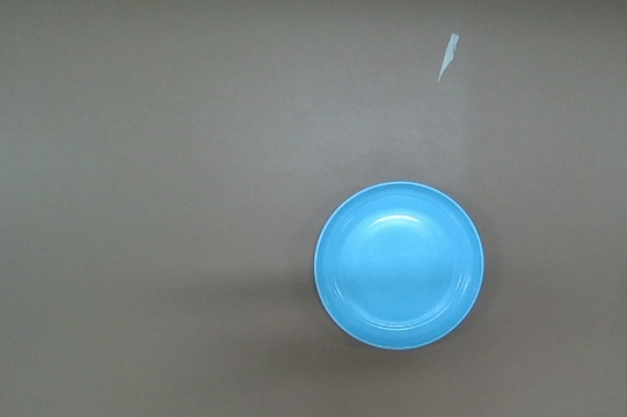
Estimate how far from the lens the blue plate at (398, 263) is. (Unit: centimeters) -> 53.8 cm from the camera.
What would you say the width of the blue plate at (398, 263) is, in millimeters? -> About 199 mm across.
